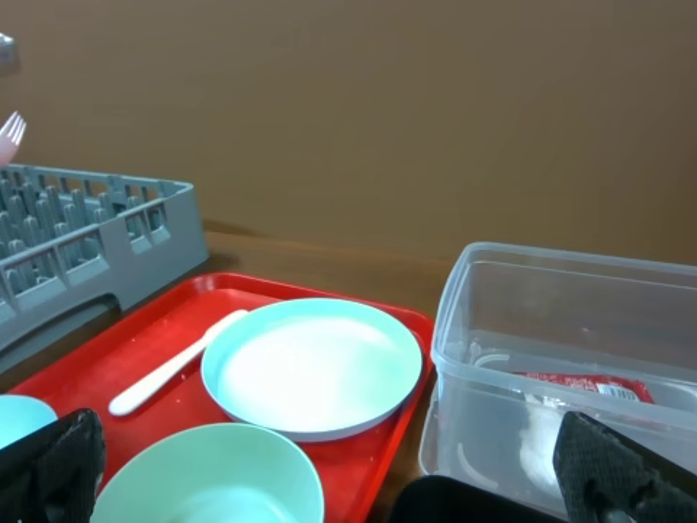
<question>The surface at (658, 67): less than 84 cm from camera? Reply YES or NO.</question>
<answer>YES</answer>
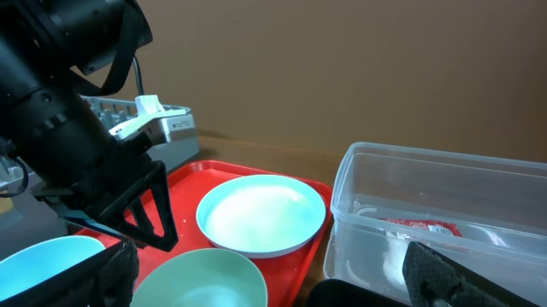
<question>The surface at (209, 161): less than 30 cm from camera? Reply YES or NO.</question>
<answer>NO</answer>
